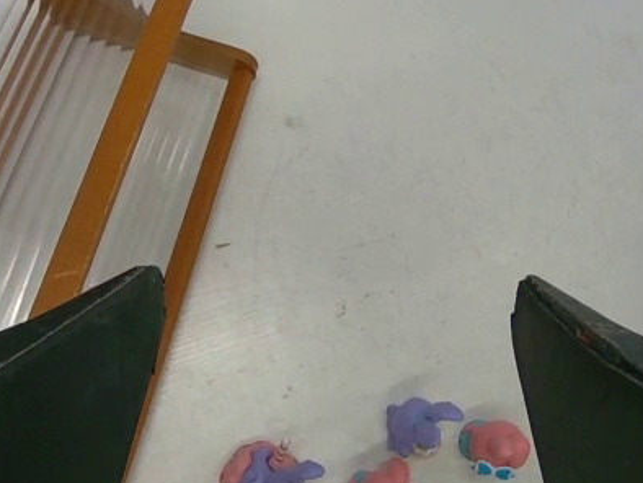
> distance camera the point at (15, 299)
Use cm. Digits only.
49.7
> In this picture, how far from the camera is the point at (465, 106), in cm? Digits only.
60.8
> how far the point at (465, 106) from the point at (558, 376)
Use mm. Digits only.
529
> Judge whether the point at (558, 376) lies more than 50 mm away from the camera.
Yes.
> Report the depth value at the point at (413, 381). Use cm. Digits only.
52.9
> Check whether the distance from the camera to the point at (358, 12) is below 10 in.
No.
